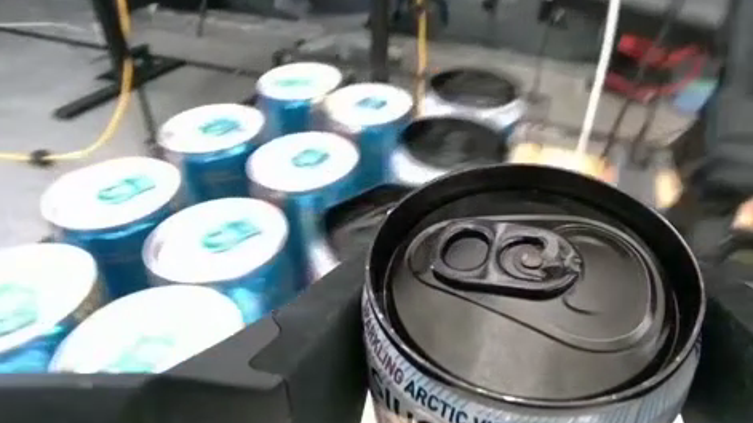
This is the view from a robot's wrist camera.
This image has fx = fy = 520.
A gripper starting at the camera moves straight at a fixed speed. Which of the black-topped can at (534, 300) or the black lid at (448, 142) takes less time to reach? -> The black-topped can.
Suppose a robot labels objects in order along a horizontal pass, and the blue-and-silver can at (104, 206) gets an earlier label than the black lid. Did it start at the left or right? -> Left.
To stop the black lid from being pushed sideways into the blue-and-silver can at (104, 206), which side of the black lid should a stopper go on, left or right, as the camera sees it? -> Left.
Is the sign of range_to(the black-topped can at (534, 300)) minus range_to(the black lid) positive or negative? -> Negative.
